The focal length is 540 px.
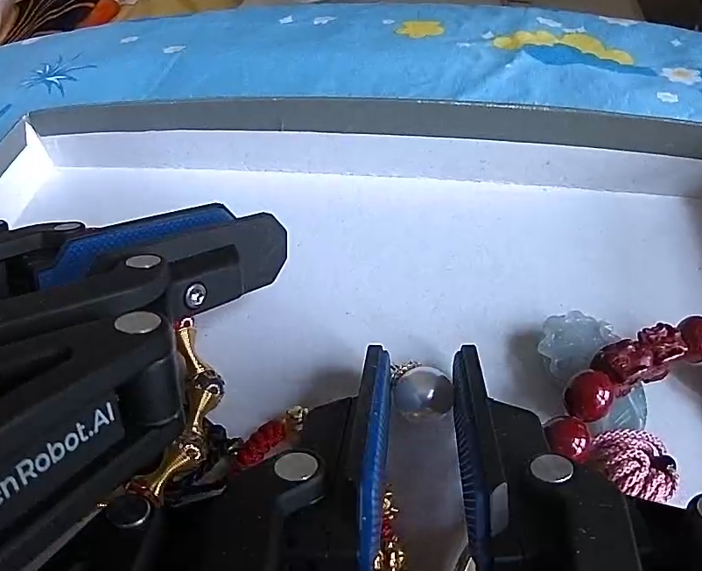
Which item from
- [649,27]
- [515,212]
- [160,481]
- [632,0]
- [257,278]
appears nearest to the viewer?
[160,481]

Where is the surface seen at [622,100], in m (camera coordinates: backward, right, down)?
(-0.195, 0.112, -0.076)

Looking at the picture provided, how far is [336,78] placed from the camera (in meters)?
0.222

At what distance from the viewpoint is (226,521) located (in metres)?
0.069

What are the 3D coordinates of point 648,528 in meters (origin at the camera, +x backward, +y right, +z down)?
(-0.067, 0.044, 0.038)

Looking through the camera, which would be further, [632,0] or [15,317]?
[632,0]

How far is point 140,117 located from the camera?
190 millimetres

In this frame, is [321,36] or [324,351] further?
[321,36]

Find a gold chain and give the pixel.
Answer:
[193, 399]

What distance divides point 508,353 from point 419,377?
30 mm

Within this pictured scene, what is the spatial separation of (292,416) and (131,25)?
28.6 cm

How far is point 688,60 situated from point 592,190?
11.9 cm

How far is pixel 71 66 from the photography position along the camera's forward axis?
0.268 metres

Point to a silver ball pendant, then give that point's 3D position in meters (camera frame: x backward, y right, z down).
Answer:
[423, 392], at (-0.121, 0.016, 0.025)

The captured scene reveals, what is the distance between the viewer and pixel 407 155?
0.573ft

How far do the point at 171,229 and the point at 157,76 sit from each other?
6.11 inches

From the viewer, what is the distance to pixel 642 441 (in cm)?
10.1

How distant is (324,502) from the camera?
77mm

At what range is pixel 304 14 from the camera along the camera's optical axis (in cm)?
26.6
